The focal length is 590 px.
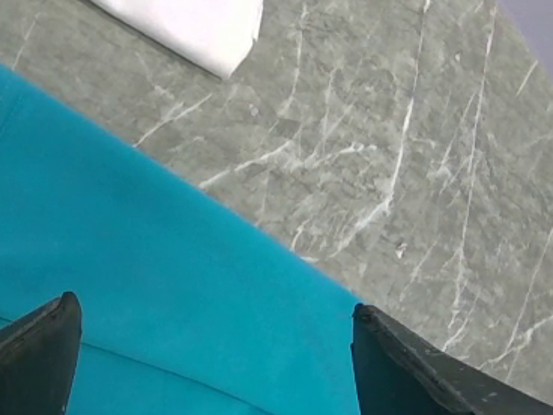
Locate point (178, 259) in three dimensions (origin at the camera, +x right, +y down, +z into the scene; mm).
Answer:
(-56, 30, 332)

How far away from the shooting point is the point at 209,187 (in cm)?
35.7

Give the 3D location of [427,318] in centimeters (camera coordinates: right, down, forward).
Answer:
(12.7, 9.3, 49.9)

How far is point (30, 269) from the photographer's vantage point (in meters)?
0.27

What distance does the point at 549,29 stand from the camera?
616 millimetres

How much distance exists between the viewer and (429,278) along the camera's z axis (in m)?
0.50

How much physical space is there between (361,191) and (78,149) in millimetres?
226

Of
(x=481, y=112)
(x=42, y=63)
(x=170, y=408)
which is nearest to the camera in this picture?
(x=42, y=63)

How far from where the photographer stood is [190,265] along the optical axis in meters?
0.34

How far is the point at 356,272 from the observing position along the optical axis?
1.450 feet

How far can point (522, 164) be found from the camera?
619 mm

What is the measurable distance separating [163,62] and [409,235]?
25.2cm

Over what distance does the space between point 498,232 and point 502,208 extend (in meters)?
0.03

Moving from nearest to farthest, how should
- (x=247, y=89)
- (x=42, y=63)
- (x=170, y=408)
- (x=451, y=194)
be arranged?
1. (x=42, y=63)
2. (x=170, y=408)
3. (x=247, y=89)
4. (x=451, y=194)

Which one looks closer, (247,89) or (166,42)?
(166,42)

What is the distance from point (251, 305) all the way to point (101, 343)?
0.334 ft

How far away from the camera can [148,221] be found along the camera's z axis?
0.32 metres

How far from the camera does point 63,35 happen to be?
301mm

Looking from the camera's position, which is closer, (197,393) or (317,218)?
(197,393)

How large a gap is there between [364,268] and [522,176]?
26.1 centimetres

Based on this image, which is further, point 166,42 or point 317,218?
point 317,218

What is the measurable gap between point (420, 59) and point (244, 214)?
0.23m

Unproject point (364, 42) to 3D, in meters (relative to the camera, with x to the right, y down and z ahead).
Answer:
(0.066, -0.125, 0.461)
